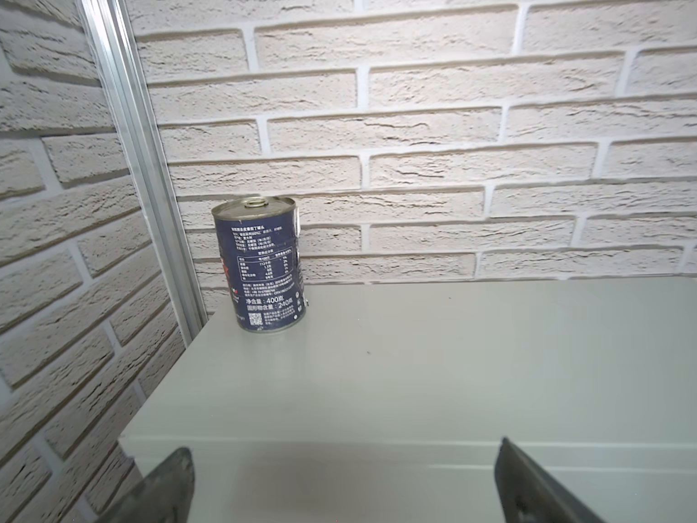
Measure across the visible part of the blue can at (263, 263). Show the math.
True size ≈ 6.7 cm
Edges: (225, 271), (299, 256)
Apparent size = sqrt((299 - 225)^2 + (271 - 256)^2) = 76 px
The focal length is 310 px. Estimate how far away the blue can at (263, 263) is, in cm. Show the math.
Depth = focal length * true size / apparent size = 310 * 6.7 / 76 = 27.3 cm
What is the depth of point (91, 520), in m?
0.345
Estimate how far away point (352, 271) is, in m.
0.508
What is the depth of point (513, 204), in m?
0.447
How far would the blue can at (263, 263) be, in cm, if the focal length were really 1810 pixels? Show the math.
Depth = focal length * true size / apparent size = 1810 * 6.7 / 76 = 159.6 cm
